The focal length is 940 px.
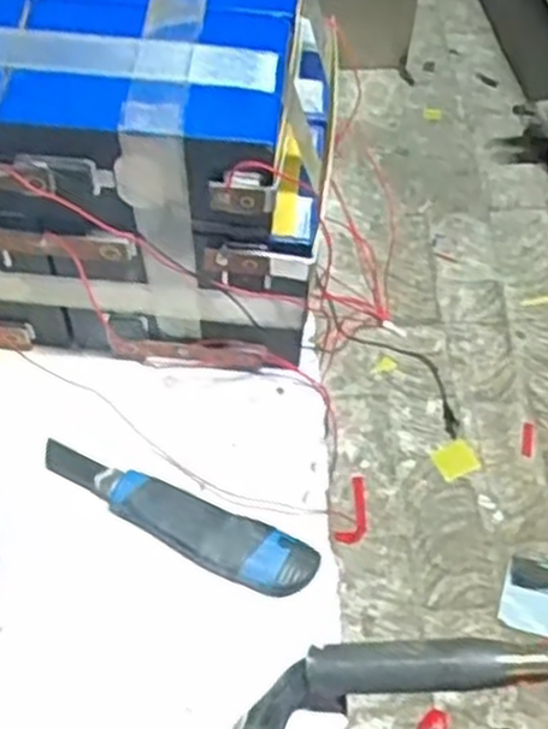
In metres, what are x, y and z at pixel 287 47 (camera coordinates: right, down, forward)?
(0.007, -0.177, 0.515)

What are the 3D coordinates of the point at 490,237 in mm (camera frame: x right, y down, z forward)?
(387, -227, 1665)

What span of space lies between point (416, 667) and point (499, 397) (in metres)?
1.024

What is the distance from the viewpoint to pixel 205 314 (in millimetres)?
625

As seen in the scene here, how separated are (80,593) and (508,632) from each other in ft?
2.860

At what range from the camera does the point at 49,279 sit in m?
0.604

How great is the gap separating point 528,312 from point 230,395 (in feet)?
3.351

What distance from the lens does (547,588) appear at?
1.341 m

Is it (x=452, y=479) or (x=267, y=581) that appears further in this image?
(x=452, y=479)

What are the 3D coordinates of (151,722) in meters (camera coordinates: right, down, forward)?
(-0.073, 0.212, 0.565)

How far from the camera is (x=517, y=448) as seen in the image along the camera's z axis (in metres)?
1.438

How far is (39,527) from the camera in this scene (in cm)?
61.1

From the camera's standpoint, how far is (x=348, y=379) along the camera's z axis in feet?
4.962

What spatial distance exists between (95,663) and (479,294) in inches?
45.47

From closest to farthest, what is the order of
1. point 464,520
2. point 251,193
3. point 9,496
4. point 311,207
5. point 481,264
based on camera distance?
point 251,193
point 311,207
point 9,496
point 464,520
point 481,264

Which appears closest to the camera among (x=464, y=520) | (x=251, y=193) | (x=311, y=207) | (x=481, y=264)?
(x=251, y=193)

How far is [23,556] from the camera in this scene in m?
0.603

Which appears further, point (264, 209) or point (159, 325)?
point (159, 325)

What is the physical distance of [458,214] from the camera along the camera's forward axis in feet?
5.537

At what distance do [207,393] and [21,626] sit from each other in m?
0.196

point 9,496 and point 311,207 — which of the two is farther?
point 9,496

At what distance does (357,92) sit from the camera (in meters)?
1.826

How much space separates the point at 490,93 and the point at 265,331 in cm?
139.4
